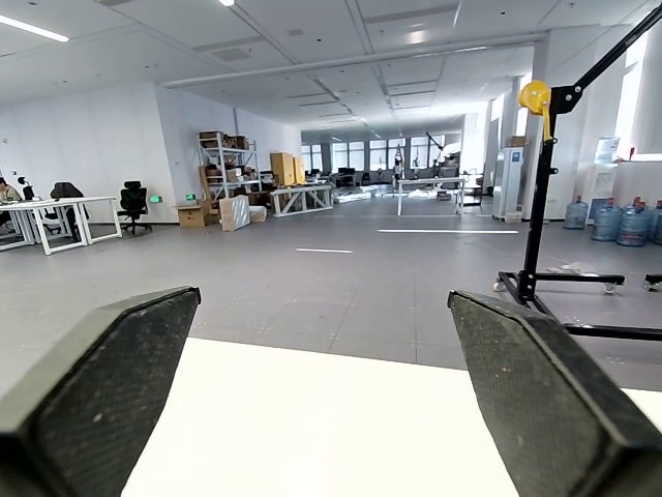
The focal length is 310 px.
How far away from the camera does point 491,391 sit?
0.257 ft

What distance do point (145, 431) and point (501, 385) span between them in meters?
0.086

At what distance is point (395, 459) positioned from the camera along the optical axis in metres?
0.300

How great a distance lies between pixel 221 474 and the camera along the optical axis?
0.294 metres

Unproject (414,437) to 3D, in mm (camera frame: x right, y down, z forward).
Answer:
(85, 170, 321)

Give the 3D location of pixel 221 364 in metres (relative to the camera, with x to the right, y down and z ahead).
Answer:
(-0.159, 0.137, 0.459)

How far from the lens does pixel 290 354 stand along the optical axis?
474 millimetres

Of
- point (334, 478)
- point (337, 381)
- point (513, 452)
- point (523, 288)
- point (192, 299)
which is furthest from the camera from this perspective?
point (523, 288)

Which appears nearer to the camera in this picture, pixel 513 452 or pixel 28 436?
pixel 28 436

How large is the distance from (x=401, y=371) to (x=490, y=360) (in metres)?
0.365

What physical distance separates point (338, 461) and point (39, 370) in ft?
0.990

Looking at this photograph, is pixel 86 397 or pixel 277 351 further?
pixel 277 351

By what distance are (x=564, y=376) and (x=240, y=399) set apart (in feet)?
1.285

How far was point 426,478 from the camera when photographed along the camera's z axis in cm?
28.0

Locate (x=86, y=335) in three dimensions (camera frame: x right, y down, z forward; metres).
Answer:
(-0.048, 0.013, 0.062)

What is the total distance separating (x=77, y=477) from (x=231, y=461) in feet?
0.974

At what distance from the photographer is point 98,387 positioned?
60 mm

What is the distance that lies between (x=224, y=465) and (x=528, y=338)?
0.328m

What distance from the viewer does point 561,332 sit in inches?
2.55

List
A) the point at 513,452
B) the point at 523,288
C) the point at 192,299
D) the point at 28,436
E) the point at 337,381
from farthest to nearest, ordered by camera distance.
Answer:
the point at 523,288 > the point at 337,381 > the point at 192,299 > the point at 513,452 > the point at 28,436

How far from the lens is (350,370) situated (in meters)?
0.430

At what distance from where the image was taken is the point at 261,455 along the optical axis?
0.312 meters

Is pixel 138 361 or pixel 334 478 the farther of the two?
pixel 334 478
